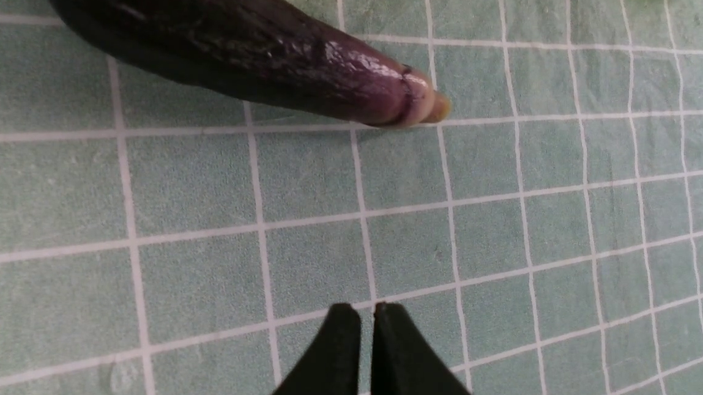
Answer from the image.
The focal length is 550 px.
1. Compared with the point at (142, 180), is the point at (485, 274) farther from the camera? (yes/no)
yes
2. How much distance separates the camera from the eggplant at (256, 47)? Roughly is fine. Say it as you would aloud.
nineteen centimetres
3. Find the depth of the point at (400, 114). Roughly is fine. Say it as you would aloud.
twenty-three centimetres
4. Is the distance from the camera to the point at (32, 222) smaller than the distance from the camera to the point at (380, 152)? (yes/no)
yes
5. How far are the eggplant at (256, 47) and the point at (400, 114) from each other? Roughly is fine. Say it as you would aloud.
seven centimetres
